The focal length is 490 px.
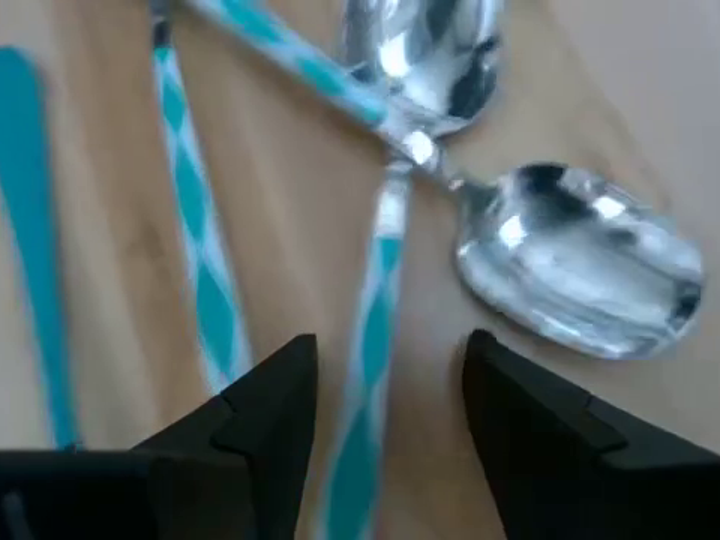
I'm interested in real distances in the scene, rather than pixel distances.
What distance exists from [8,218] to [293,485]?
0.300 ft

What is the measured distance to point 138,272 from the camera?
108 millimetres

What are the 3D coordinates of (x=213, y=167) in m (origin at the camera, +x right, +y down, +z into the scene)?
(-0.035, -0.024, 0.114)

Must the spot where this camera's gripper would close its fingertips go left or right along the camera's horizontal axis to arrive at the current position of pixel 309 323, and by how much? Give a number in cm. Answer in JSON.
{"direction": "left", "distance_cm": 1.9}

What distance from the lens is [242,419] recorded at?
0.215 ft

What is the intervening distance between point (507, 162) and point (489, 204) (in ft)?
0.045

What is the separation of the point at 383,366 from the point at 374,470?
0.80 inches

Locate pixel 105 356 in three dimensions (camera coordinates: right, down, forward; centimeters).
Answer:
(-5.5, 1.9, 10.4)

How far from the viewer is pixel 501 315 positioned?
0.105 metres

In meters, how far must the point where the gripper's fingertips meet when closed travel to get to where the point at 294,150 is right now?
0.052

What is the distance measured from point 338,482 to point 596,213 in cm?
7.6

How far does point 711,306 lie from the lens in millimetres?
103

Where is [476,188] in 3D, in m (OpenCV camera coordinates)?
(0.025, -0.018, 0.107)

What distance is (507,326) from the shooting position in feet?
0.341

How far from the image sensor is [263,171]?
113mm

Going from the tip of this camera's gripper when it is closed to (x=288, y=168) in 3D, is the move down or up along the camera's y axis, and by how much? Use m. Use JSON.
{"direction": "up", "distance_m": 0.042}

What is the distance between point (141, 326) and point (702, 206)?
0.414 ft

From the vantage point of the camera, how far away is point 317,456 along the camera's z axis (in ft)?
0.322

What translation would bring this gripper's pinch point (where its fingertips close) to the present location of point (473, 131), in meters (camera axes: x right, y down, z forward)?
(0.018, -0.051, 0.005)

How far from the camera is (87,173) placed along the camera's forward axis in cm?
11.4

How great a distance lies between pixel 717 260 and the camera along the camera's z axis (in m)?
0.105

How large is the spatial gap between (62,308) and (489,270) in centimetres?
9.4
